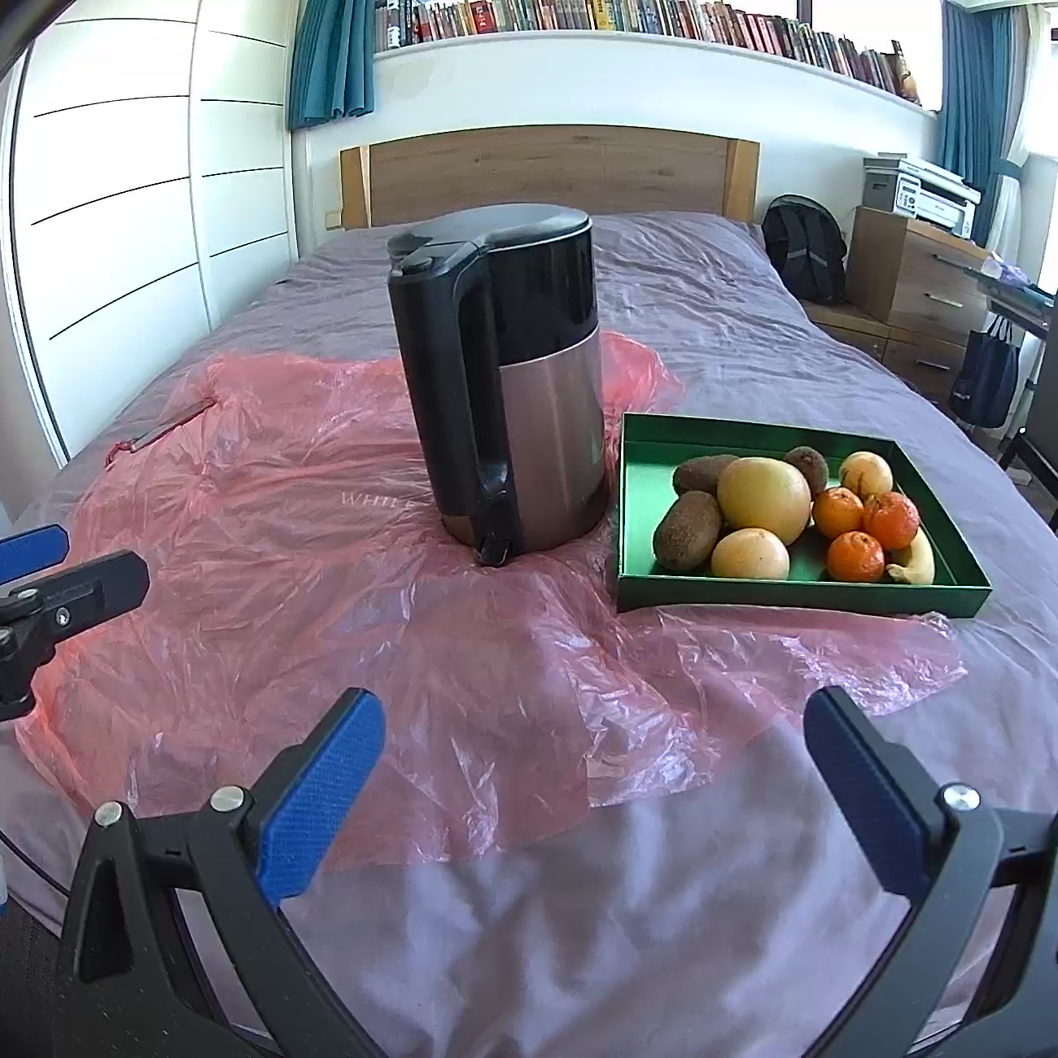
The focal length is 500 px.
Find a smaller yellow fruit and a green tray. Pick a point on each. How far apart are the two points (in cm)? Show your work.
Smaller yellow fruit: at (749, 554), depth ≈ 31.5 cm
Green tray: at (797, 599), depth ≈ 30.4 cm
Offset across the image ≈ 4.2 cm
Depth offset = 31.5 − 30.4 = 1.1 cm
Distance = √(offset across the image² + depth offset²) = √(4.2² + 1.1²) = 4.3 cm
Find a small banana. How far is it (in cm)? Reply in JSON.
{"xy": [916, 562], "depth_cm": 31.6}
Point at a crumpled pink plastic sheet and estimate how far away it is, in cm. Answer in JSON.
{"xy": [300, 570], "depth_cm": 33.6}
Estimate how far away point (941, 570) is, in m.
0.35
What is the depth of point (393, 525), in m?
0.39
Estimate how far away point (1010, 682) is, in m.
0.25
